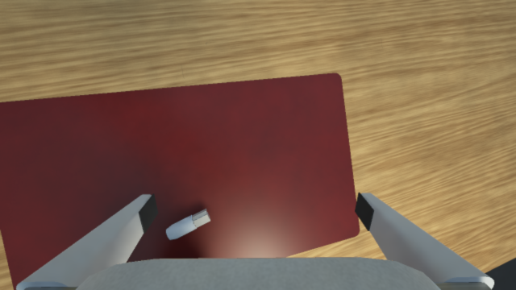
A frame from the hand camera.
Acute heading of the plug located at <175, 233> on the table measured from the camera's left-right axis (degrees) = 24
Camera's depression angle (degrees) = 77
